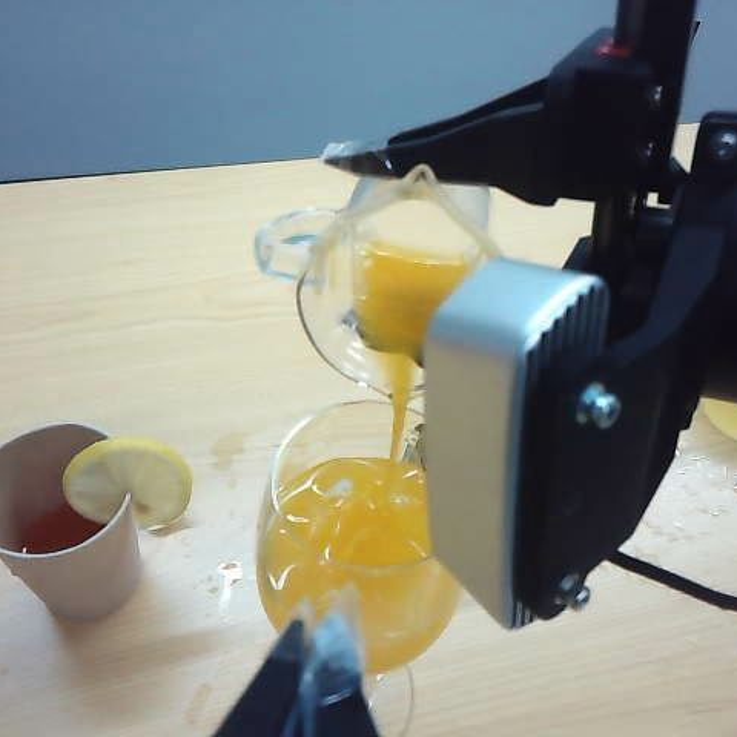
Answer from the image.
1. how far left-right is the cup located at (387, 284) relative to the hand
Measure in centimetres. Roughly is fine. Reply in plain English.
Measured sideways from the fingers, the position of the cup located at (387, 284) is 1 cm right.
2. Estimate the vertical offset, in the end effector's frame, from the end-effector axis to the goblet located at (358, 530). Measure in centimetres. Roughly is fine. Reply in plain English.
The up/down offset of the goblet located at (358, 530) from the tool axis, in the tool frame, is 9 cm down.
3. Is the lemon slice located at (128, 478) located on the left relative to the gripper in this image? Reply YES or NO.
YES
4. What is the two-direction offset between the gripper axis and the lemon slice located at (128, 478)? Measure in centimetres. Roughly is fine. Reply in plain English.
The sideways and vertical offset from the gripper's axis to the lemon slice located at (128, 478) is 11 cm left and 13 cm down.
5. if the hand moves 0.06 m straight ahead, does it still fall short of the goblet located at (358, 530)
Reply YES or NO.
YES
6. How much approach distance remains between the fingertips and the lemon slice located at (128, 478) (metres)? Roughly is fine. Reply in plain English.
For the fingertips to be even with the lemon slice located at (128, 478), the arm must advance 0.20 m.
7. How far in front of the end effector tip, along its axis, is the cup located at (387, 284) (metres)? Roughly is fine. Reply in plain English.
The along-axis distance from the fingertips to the cup located at (387, 284) works out to 0.12 m.
